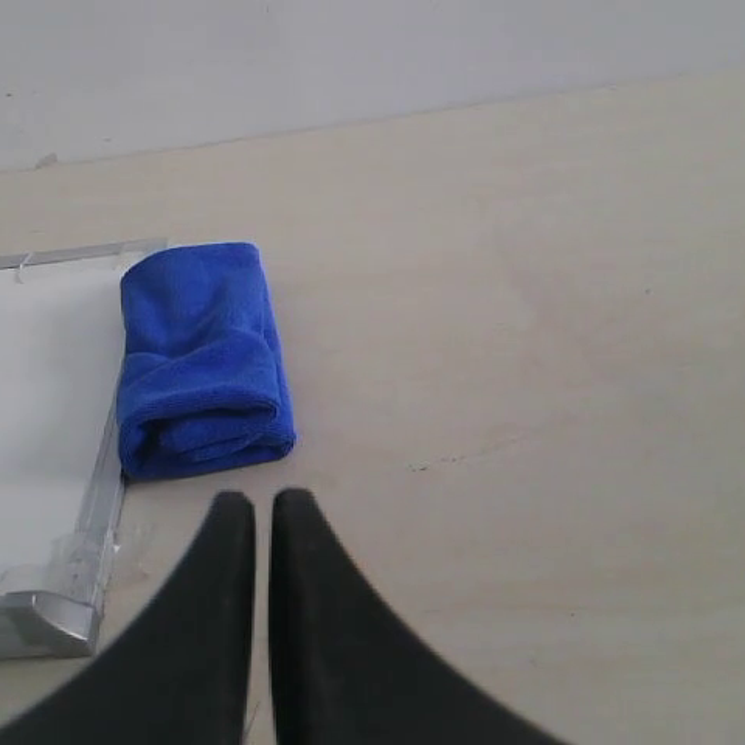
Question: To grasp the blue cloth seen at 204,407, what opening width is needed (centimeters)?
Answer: 8.1 cm or so.

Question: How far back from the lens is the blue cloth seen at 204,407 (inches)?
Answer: The camera is 13.3 in from the blue cloth seen at 204,407.

